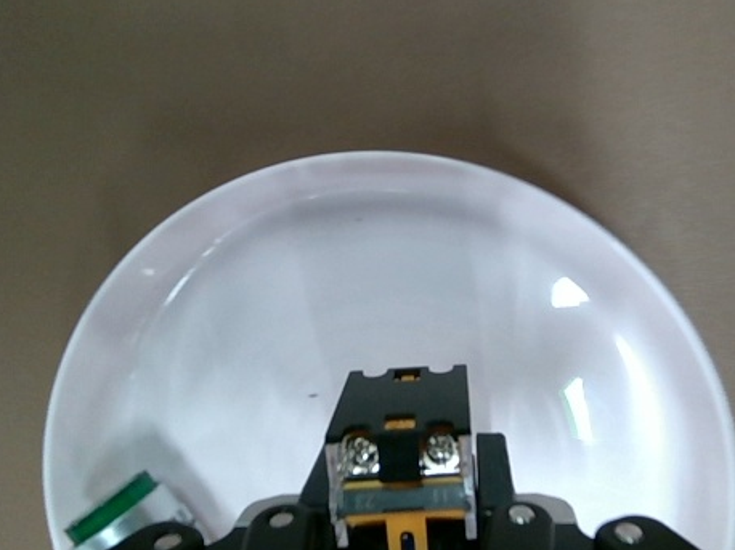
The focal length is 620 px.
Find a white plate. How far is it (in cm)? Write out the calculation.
Pixel: (315, 270)
Opposite edges: (62, 362), (707, 359)
Size in pixels = sqrt((707 - 62)^2 + (362 - 359)^2) = 645 px
Physical size: about 16.8 cm
Distance from the camera = focal length * physical size / size in pixels = 620 * 16.8 / 645 = 16.1 cm
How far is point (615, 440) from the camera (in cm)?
17.3
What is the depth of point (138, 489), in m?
0.164
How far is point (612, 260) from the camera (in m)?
0.158
